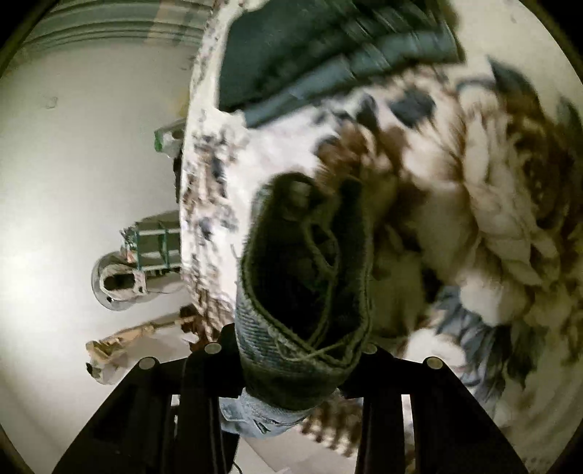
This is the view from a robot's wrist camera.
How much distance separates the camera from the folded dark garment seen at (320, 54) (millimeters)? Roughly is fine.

164 millimetres

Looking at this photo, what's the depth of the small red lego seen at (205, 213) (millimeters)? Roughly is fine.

I can't spot any small red lego.

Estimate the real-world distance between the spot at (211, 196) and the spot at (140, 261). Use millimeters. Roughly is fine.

1116 millimetres

